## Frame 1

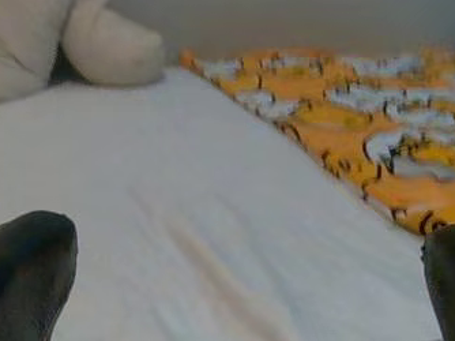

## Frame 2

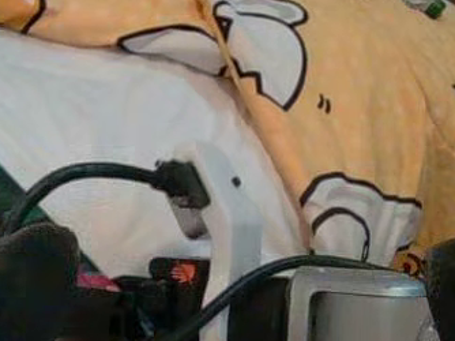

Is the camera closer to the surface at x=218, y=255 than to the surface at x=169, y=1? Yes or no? yes
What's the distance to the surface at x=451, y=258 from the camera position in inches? roughly 3.7 inches
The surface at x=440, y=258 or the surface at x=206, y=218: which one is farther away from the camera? the surface at x=206, y=218
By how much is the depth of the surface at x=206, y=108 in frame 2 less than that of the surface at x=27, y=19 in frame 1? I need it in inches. 20.1 inches
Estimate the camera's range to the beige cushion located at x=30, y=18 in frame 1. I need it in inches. roughly 39.5 inches
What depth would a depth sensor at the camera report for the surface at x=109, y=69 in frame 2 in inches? roughly 18.9 inches
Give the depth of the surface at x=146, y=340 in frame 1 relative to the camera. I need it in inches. roughly 16.0 inches
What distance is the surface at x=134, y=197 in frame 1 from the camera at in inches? roughly 25.1 inches
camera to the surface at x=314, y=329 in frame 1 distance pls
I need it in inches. roughly 16.8 inches
